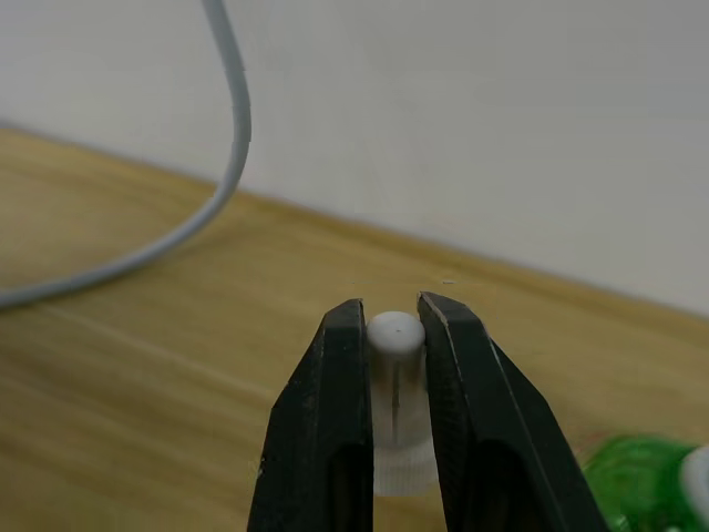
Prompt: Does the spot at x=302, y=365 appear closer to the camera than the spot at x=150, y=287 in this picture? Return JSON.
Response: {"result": true}

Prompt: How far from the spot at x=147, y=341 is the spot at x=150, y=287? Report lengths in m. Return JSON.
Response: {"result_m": 0.029}

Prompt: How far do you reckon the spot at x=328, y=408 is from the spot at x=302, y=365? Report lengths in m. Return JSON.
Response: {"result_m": 0.013}

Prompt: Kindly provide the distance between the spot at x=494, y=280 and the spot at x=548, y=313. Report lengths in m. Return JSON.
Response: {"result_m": 0.027}

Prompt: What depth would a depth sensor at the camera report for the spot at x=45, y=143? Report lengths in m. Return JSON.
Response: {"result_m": 0.260}

